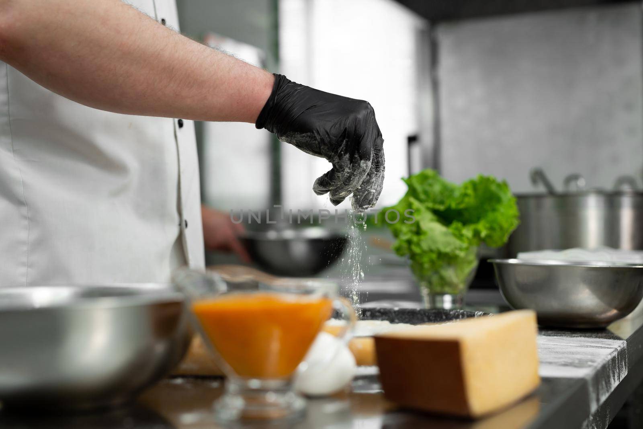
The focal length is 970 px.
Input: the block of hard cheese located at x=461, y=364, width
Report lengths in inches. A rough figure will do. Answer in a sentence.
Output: Width-wise, the block of hard cheese located at x=461, y=364 comes in at 3 in.
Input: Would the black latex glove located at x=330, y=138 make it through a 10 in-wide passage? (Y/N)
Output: Y.
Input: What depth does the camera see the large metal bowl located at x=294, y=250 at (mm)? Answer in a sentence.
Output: The large metal bowl located at x=294, y=250 lies at roughly 2081 mm from the camera.
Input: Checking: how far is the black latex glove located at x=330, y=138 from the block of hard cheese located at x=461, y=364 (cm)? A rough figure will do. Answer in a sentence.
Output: The estimated distance from the block of hard cheese located at x=461, y=364 to the black latex glove located at x=330, y=138 is 39 cm.
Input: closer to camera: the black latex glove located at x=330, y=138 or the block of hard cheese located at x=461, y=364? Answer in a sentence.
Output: The nearer to the camera, of the black latex glove located at x=330, y=138 and the block of hard cheese located at x=461, y=364, is the block of hard cheese.
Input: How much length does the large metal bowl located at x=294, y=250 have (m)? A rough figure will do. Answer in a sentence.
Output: From one end to the other, the large metal bowl located at x=294, y=250 is roughly 0.20 m.
